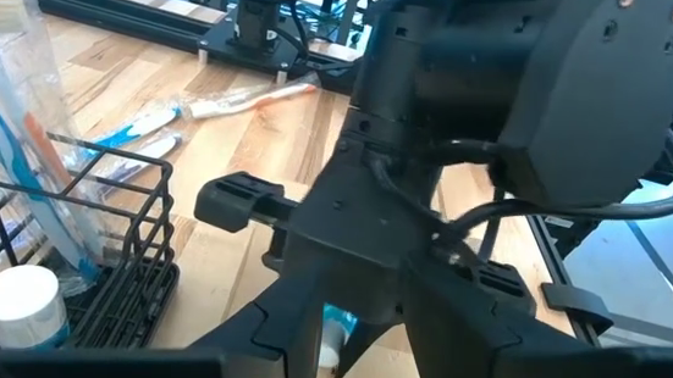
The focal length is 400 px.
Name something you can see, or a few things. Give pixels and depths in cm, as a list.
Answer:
- white-capped bottle [22, 310]: 13.3 cm

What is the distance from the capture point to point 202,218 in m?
0.211

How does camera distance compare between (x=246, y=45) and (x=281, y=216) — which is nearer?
(x=281, y=216)

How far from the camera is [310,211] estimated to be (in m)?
0.157

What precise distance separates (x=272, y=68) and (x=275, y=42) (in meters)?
0.053

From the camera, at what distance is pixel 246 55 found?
0.514 m

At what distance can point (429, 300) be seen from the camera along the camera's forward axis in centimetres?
8.3

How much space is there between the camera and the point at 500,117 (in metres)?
0.124

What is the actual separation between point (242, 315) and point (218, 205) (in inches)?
5.78

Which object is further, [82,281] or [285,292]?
[82,281]

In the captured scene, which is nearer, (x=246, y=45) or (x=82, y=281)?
(x=82, y=281)

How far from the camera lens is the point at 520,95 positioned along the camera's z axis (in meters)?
0.107

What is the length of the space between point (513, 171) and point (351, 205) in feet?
0.215

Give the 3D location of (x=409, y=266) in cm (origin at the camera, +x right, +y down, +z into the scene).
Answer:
(1.8, 1.9, 9.7)

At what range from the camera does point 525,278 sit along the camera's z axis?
1.171 ft

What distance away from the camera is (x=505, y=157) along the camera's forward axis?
111 millimetres

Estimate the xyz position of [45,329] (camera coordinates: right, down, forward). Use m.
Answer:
(-0.106, 0.052, 0.140)

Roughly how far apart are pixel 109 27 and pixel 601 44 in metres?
0.587
